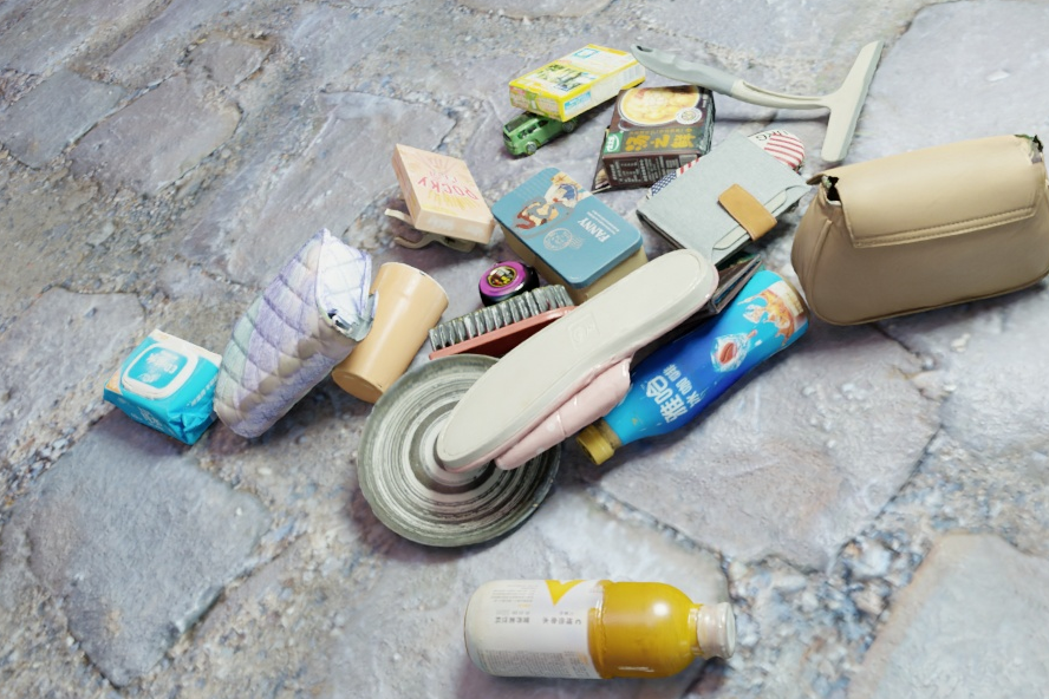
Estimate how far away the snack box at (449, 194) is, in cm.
116.3
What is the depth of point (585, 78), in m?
1.22
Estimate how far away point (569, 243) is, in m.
1.03
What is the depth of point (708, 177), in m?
0.98
